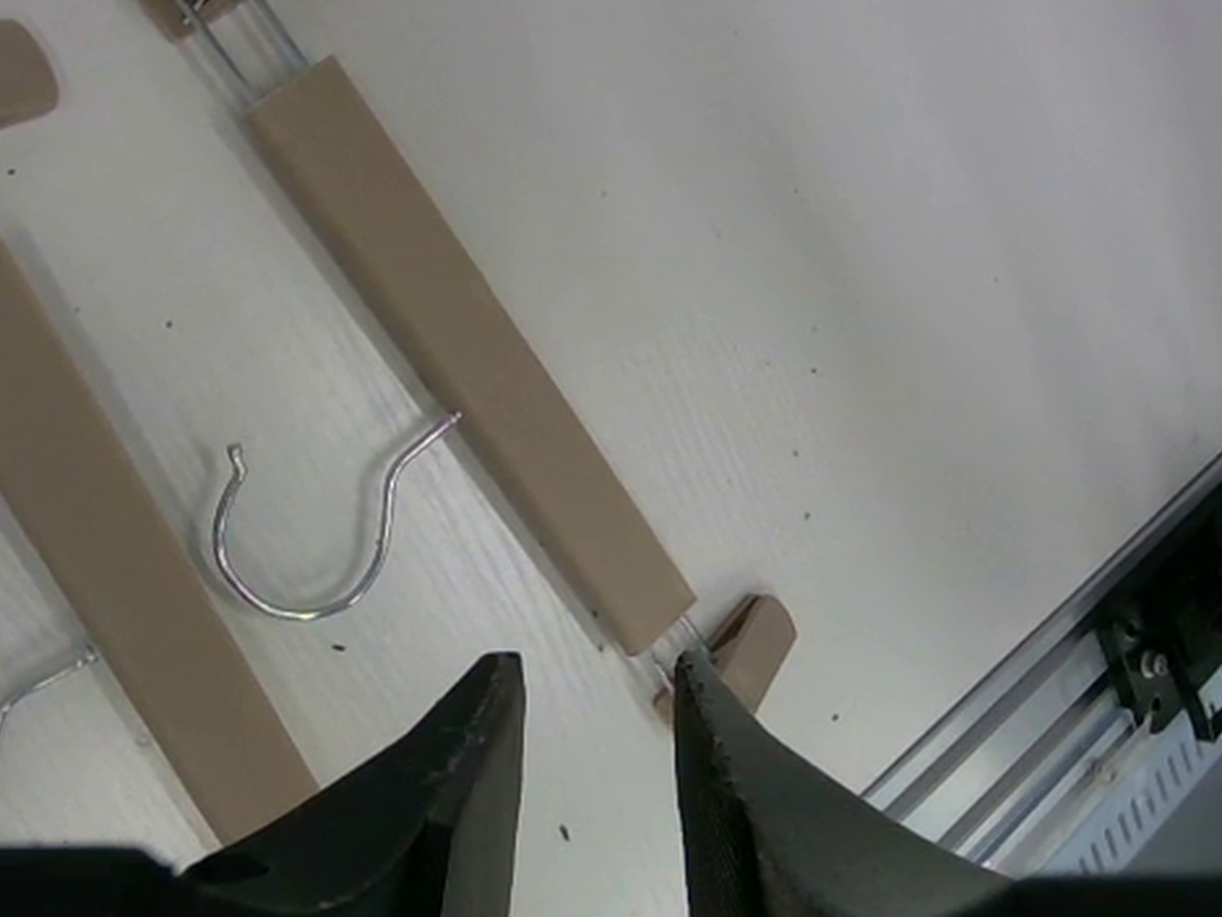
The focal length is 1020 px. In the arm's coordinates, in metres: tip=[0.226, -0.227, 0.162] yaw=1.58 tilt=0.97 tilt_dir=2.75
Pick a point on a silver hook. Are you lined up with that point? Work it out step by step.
Silver hook: pixel (337, 605)
Where the gripper would land if lowered vertically: (326, 616)
Error right in the picture ≈ 0.003 m
Error up in the picture ≈ 0.003 m
Picture right, in the arm's axes = (cos(yaw), sin(yaw)) = (cos(1.58), sin(1.58)) = (-0.009, 1.000)
Picture up, in the arm's axes = (-sin(yaw), cos(yaw)) = (-1.000, -0.009)
Move = error right × picture right + error up × picture up = 0.003 × (-0.009, 1.000) + 0.003 × (-1.000, -0.009) = (-0.003, 0.003) m
New position = tip + move = (0.226, -0.227) + (-0.003, 0.003) = (0.223, -0.224) m
Distance to move = √((-0.003)² + 0.003²) = 0.004 m
Lined up (within 0.02 m)? 0.004 < 0.02, so yes
